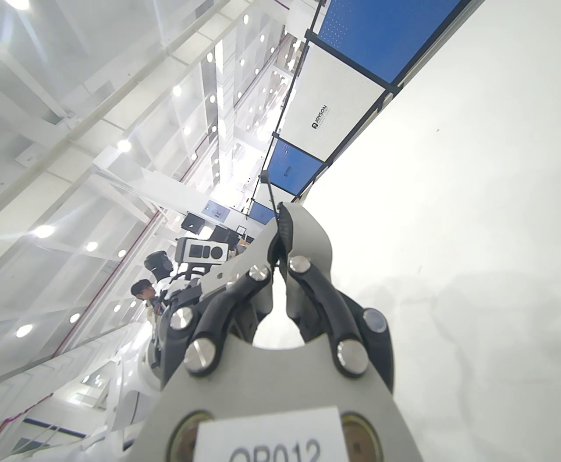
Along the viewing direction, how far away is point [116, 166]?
Roughly 4.80 meters from the viewpoint.
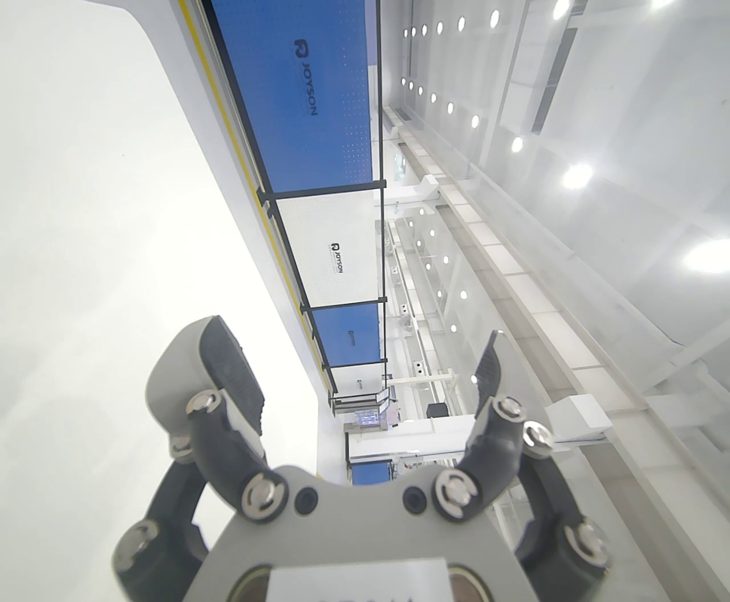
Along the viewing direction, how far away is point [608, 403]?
Roughly 3.48 meters from the viewpoint.
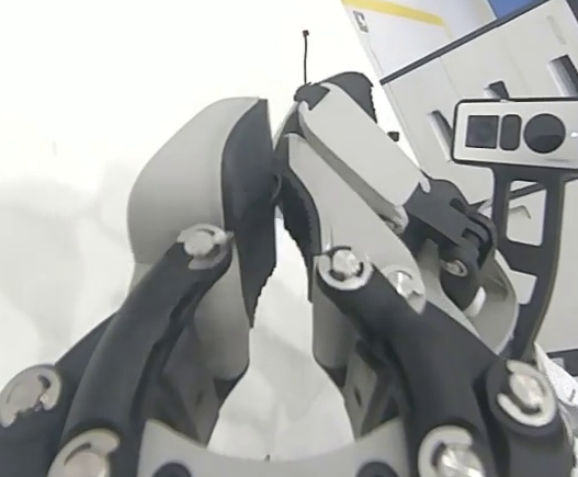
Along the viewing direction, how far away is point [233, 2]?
Roughly 0.37 meters from the viewpoint.
